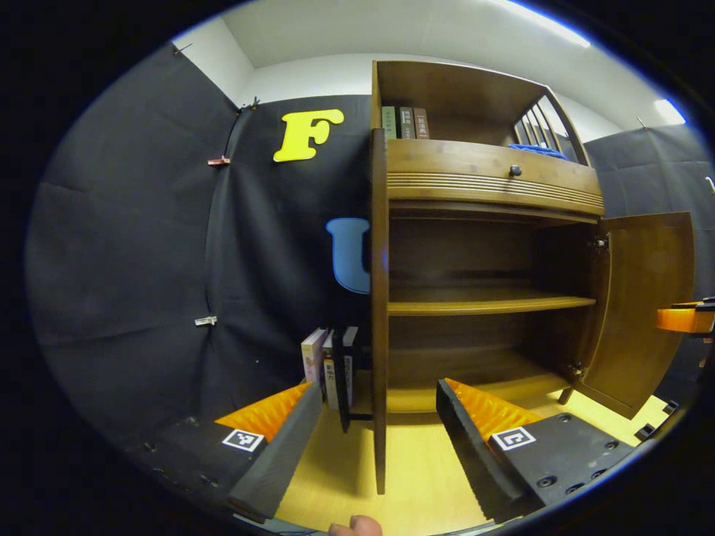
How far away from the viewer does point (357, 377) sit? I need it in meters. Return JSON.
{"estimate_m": 0.743}
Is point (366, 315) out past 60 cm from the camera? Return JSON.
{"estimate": true}
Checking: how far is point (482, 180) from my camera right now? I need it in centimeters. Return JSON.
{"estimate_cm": 39.1}
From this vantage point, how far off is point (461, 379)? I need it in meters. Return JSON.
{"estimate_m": 0.577}
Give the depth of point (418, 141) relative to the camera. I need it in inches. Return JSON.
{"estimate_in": 16.4}
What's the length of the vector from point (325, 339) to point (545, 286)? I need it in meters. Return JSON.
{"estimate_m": 0.723}
